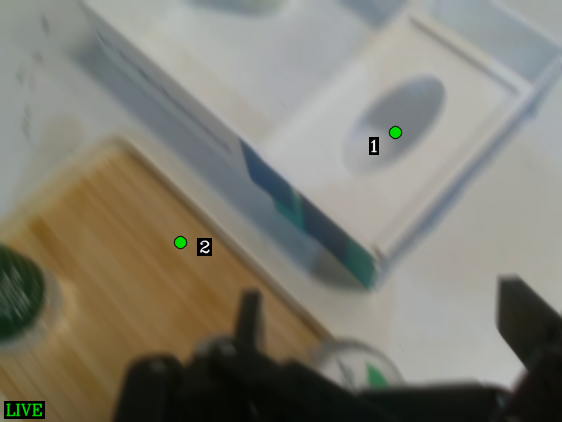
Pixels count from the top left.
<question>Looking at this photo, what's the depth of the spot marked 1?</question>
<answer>Approximately 41.7 cm.</answer>
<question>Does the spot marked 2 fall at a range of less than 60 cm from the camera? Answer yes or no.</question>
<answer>Yes.</answer>
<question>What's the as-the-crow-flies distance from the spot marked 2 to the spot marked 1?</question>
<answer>Approximately 18.7 cm.</answer>
